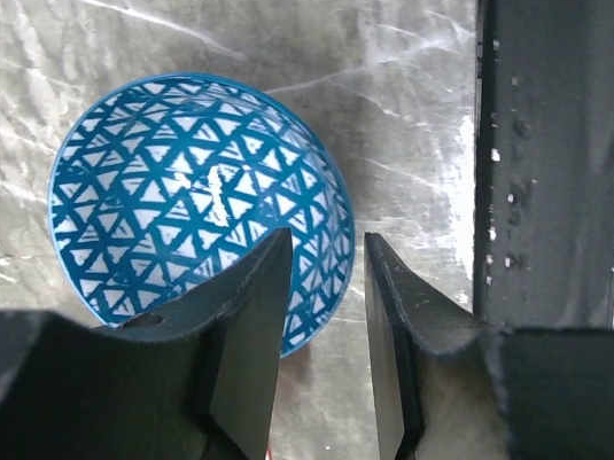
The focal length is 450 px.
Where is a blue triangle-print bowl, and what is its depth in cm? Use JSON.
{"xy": [186, 219], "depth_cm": 21.0}
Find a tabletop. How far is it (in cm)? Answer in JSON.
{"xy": [358, 47], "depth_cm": 19.9}
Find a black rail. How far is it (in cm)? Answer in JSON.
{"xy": [576, 139], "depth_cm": 19.9}
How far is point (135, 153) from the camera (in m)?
0.19
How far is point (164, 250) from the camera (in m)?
0.21
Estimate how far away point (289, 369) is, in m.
0.25
